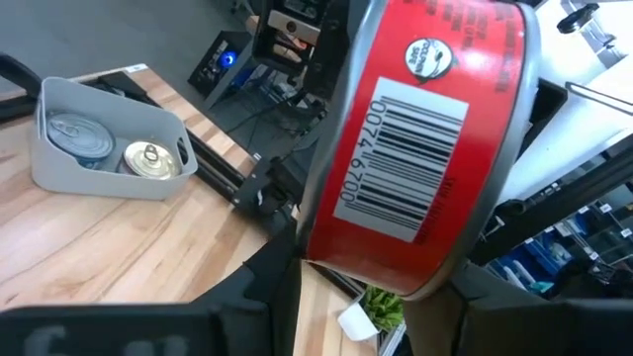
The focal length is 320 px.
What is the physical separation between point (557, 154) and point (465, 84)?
5.17m

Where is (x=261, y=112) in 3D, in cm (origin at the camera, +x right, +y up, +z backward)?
(-47.2, 57.4, -266.1)

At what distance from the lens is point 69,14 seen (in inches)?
80.12

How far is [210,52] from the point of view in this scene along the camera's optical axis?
2400 millimetres

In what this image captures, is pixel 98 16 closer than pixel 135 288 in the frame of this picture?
No

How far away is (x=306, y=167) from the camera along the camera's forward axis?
0.58m

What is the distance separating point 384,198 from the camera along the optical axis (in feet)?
0.21

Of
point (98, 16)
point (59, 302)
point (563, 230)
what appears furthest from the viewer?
point (563, 230)

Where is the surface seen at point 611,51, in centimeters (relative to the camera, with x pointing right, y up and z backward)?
(330.3, 145.8, -357.5)

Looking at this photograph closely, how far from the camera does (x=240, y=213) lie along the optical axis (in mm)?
638

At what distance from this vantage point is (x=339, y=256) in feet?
0.24

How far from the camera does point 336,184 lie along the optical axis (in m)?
0.07

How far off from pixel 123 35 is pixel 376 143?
2.86 meters

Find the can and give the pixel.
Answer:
(415, 148)

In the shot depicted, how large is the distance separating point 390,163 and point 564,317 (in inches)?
1.36

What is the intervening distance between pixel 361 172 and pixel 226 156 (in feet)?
2.28

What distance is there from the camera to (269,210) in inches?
25.14

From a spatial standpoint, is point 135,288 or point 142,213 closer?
point 135,288
